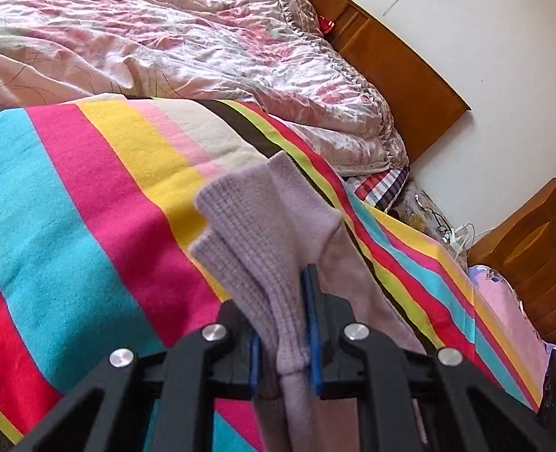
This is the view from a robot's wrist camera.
**Question:** The spot at (476, 131) or the spot at (272, 105): which one is farther away from the camera?
**Answer:** spot at (476, 131)

**Question:** The spot at (401, 146) or the spot at (400, 309): which one is farther away from the camera?
**Answer:** spot at (401, 146)

**Question:** The spot at (104, 305) or the spot at (522, 24): which one is farther away from the camera?
**Answer:** spot at (522, 24)

**Question:** What's the camera's distance to the spot at (548, 197), in centimeters? Leave out the unit.
**Answer:** 109.1

**Question:** Based on this photo, what's the distance between the spot at (401, 146) and the spot at (476, 131), in centimeters? Leave out the unit.
**Answer:** 44.3

